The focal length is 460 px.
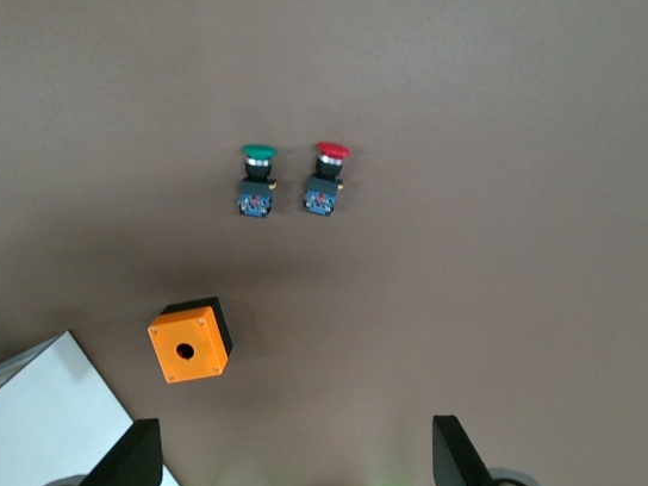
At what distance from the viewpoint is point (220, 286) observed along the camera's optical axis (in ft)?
1.94

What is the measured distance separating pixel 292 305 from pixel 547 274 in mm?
324

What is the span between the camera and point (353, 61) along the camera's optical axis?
1.664ft

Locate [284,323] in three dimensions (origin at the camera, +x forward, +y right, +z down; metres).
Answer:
(0.604, -0.052, 0.106)

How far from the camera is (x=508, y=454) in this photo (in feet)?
2.15

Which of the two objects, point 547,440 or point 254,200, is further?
point 547,440

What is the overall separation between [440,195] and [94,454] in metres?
0.53

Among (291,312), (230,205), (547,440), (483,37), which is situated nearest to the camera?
(483,37)

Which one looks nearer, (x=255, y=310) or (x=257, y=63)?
(x=257, y=63)

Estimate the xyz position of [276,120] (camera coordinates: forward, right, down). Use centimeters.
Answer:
(52.8, -5.3, -13.8)

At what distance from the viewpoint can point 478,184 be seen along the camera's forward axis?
54.1 cm

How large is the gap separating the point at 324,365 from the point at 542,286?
0.984 ft

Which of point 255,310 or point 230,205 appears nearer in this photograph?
point 230,205

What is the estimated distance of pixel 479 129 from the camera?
20.59 inches

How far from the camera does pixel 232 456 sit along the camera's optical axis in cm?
67.2

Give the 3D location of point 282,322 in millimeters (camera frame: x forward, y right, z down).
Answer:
(603, -54, 104)

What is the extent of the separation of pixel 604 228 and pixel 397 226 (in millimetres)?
251

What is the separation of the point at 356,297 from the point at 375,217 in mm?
107

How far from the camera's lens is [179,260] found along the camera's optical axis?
0.58 meters

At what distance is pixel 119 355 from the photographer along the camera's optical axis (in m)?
0.63

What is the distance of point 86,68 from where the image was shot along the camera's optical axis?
51.9 centimetres

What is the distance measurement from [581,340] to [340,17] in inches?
19.66

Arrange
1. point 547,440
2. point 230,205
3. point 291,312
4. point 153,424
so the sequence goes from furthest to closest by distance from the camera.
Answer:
point 547,440
point 291,312
point 230,205
point 153,424
